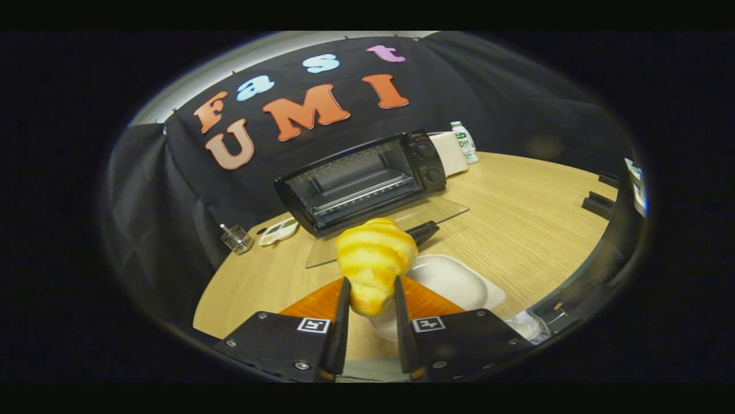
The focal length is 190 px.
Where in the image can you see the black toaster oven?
(362,180)

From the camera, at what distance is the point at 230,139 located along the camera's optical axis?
0.704 meters

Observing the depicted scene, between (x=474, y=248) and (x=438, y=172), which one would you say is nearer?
(x=474, y=248)

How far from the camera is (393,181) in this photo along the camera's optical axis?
1.515 feet

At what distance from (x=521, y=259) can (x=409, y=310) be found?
7.51 inches

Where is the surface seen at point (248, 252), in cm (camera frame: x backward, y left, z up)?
(-55.1, 43.6, -15.2)

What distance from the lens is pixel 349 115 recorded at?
77.7 cm

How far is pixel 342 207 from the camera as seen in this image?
45.6 centimetres

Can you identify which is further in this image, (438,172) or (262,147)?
(262,147)

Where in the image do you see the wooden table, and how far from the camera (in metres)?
(529, 213), 0.237 metres

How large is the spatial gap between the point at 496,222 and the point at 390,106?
2.696 ft

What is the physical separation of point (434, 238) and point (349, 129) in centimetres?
75.9

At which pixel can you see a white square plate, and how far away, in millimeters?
[460,282], 189 millimeters

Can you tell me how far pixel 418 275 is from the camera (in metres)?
0.225

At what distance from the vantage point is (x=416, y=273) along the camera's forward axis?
0.229m

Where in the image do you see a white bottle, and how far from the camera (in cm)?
[464,140], 52.3 cm

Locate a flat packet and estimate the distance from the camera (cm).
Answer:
(278, 231), 59.5 cm

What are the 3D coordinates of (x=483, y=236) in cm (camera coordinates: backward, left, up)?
(-24.2, -16.7, -3.7)

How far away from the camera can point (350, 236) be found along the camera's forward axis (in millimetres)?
161

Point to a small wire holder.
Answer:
[236,238]

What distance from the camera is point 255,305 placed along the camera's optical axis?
27.8 cm

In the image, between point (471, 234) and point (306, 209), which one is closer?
point (471, 234)

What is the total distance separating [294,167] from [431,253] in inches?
32.75
